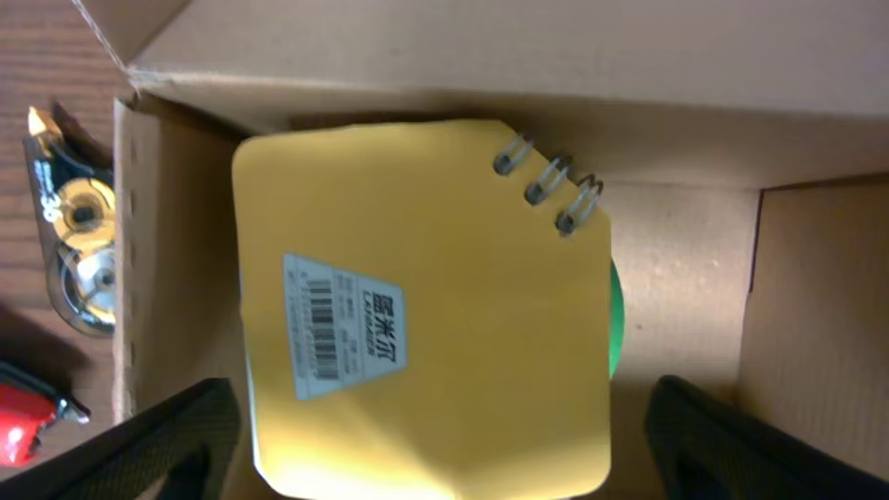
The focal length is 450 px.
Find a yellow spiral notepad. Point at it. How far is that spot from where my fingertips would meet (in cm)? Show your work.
Where the fingertips would meet: at (439, 413), depth ≈ 9.5 cm
Yellow spiral notepad: at (424, 310), depth ≈ 9.1 cm
Ahead = object depth - fingertip depth = 9.1 - 9.5 = -0.4 cm
Right of the fingertips ≈ -0.3 cm
Down from the fingertips ≈ -2.2 cm
Distance = sqrt(ahead^2 + right^2 + down^2) = sqrt((-0.4)^2 + (-0.3)^2 + (-2.2)^2) = 2.3 cm
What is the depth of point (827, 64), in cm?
8.6
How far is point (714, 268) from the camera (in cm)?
18.0
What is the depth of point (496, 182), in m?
0.091
